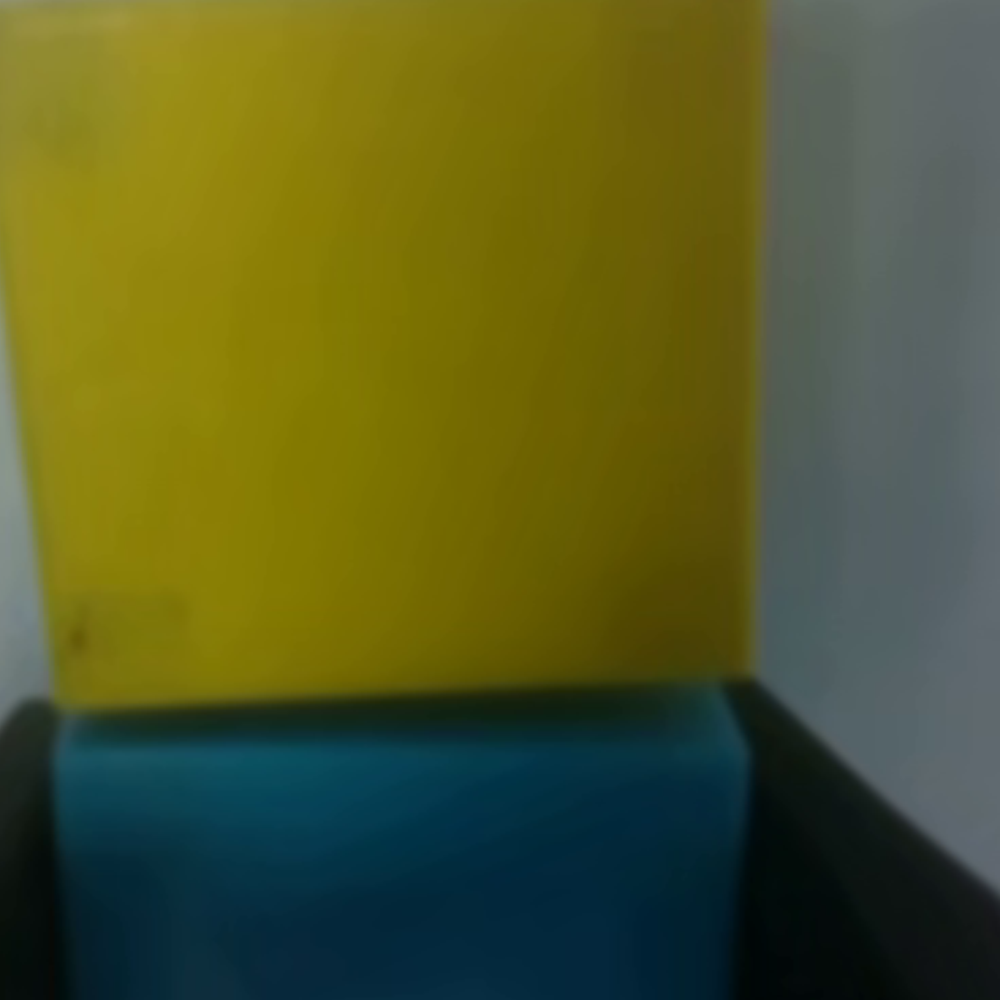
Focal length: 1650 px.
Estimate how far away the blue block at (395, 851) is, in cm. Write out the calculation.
Physical size ~ 4.1 cm
Edges: (58, 851), (740, 851)
Size in pixels = 740 - 58 = 682 px
Distance from the camera = focal length * physical size / size in pixels = 1650 * 4.1 / 682 = 9.9 cm
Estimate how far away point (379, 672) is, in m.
0.093
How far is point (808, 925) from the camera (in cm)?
9.8
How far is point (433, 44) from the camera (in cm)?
8.4
